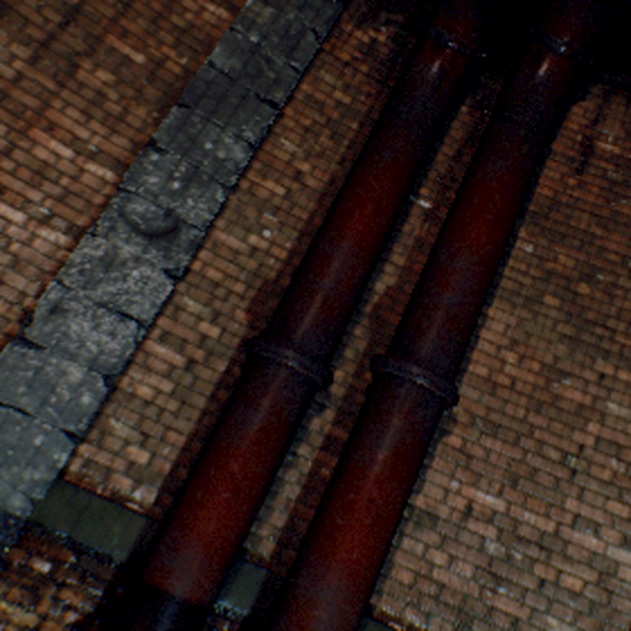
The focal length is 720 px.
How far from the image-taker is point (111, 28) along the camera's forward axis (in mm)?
5556

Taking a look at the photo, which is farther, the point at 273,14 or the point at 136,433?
the point at 273,14

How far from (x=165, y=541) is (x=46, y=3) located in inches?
149

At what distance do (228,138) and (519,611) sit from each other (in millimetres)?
3871

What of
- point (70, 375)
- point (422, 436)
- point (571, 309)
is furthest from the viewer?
point (571, 309)

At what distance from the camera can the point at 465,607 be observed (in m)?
5.03

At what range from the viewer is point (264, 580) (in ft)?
16.7

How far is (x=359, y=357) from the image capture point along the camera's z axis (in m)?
5.54

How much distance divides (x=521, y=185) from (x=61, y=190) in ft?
10.8

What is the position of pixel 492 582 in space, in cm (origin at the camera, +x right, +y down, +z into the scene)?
(121, 174, 505)

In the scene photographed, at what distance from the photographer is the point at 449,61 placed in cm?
540

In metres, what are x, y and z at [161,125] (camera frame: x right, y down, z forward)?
(-1.10, -1.42, 5.43)

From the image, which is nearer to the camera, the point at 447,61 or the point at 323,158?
the point at 447,61

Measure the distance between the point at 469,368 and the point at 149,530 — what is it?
7.77 ft

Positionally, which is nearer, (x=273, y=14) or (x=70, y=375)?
(x=70, y=375)

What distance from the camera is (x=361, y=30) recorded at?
6.14m

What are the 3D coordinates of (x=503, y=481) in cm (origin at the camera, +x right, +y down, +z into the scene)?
(136, 114, 522)

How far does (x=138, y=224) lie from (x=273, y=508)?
84.5 inches

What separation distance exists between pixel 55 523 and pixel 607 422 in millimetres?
3682

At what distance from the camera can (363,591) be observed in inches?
179

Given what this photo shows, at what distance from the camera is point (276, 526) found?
5.26 meters

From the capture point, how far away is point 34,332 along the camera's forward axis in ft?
16.7

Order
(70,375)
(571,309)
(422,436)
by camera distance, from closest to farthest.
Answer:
1. (422,436)
2. (70,375)
3. (571,309)
